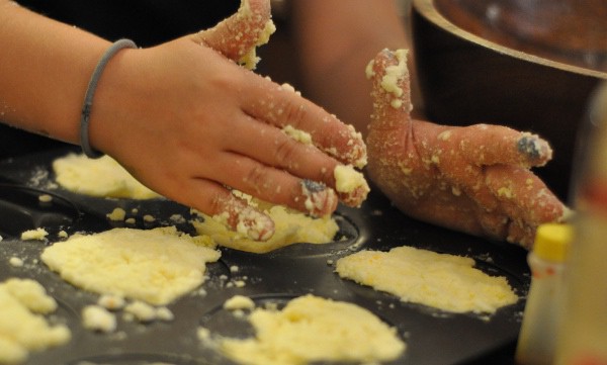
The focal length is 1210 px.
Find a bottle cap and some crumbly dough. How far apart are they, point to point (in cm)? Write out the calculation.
Bottle cap: at (552, 241), depth: about 48.7 cm
Crumbly dough: at (429, 279), depth: about 55.5 cm
Offset in the image plane: about 4.7 cm
Depth offset = 55.5 - 48.7 = 6.8 cm
Distance = sqrt(offset in the image plane^2 + depth offset^2) = sqrt(4.7^2 + 6.8^2) = 8.3 cm
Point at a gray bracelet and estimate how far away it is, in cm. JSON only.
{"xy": [92, 92], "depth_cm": 58.9}
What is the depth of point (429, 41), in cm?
61.8
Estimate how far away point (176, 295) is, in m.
0.52
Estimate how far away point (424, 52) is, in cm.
62.7
